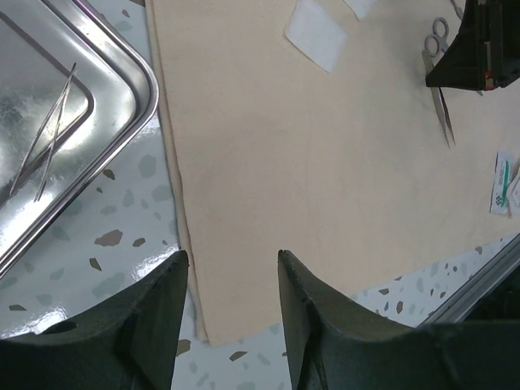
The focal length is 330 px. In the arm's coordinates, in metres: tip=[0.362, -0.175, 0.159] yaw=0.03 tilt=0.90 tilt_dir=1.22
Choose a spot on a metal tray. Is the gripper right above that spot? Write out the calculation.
Metal tray: at (30, 34)
Spot straight below the gripper: (164, 223)
Gap right in the image ~ -0.093 m
Gap up in the image ~ 0.134 m
Image right, in the arm's axes = (cos(yaw), sin(yaw)) = (cos(0.03), sin(0.03)) = (1.000, 0.030)
Image up, in the arm's axes = (-sin(yaw), cos(yaw)) = (-0.030, 1.000)
Move = gap right * image right + gap up * image up = -0.093 * (1.000, 0.030) + 0.134 * (-0.030, 1.000) = (-0.097, 0.131) m
Target = tip + move = (0.362, -0.175) + (-0.097, 0.131) = (0.265, -0.044) m
Length of the move = sqrt((-0.097)**2 + 0.131**2) = 0.163 m
Lined up (within 0.02 m)? 0.163 >= 0.02, so no
